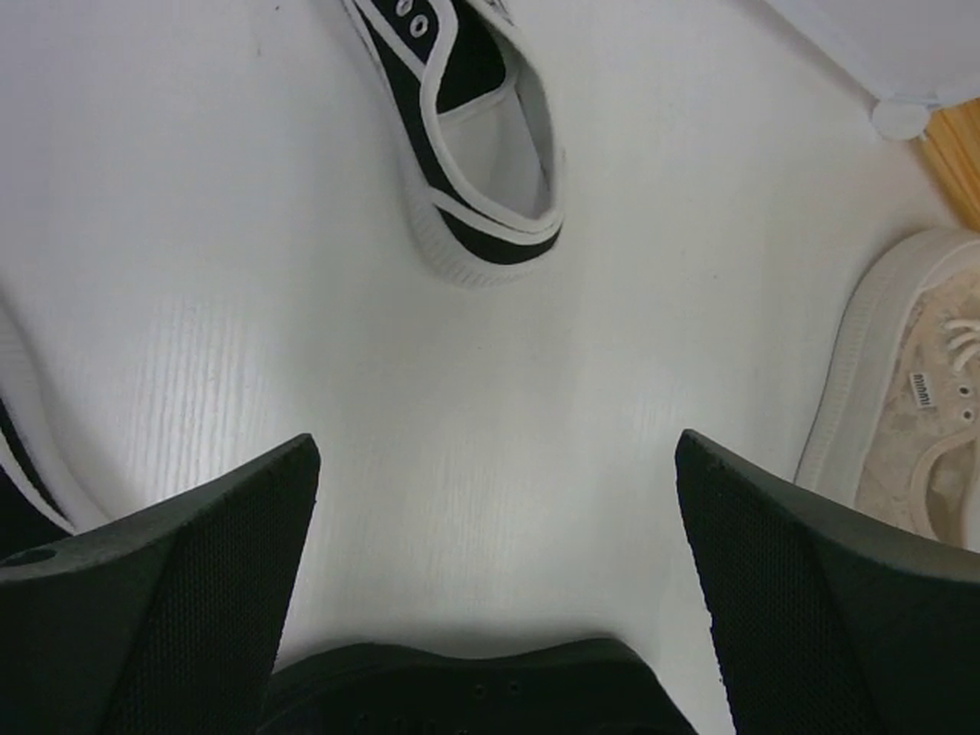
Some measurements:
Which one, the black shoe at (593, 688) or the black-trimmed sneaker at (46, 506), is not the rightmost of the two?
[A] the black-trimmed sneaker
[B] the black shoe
A
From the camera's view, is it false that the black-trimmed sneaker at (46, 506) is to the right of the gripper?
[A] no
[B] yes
B
